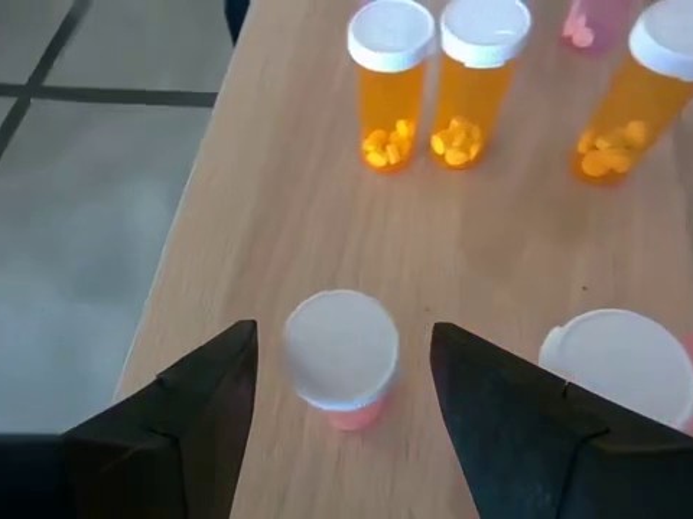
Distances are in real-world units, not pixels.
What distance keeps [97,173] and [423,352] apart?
61.08 inches

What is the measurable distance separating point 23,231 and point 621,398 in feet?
5.385

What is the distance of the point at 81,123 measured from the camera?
154.1cm

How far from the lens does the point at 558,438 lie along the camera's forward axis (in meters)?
0.066

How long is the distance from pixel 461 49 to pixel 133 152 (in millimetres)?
1539

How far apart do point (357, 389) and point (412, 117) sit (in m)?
0.109

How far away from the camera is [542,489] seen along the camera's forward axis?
7.0cm

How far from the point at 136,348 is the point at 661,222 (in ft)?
0.642

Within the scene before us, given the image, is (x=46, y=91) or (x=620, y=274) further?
(x=46, y=91)

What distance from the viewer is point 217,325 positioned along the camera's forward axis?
16.6 centimetres

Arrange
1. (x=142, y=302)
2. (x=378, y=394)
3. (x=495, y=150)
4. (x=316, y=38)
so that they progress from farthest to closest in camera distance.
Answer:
(x=142, y=302)
(x=316, y=38)
(x=495, y=150)
(x=378, y=394)

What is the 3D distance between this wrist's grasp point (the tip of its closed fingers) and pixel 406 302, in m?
0.060

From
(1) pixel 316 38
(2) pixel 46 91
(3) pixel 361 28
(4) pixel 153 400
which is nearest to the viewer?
(4) pixel 153 400

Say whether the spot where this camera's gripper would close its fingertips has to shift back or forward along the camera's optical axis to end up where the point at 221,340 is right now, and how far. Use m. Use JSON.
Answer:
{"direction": "back", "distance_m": 0.020}

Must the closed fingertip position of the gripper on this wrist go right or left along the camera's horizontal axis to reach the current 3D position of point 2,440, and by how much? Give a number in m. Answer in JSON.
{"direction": "left", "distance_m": 0.027}

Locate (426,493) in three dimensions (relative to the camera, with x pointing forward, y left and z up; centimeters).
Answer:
(14.0, -2.3, -7.0)

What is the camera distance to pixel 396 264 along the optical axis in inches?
6.83

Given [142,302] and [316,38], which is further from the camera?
[142,302]

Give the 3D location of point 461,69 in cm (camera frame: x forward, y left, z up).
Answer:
(14.8, -3.5, 5.9)

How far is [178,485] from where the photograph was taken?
5.3 centimetres

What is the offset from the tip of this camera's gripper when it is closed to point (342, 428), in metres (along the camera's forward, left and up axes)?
(0.036, 0.003, -0.033)

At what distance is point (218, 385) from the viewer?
0.071m

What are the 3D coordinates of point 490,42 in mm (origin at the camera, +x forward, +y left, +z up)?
(140, -42, 63)

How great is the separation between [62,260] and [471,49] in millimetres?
1450

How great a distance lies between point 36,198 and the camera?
4.619 feet

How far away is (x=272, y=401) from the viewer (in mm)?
153
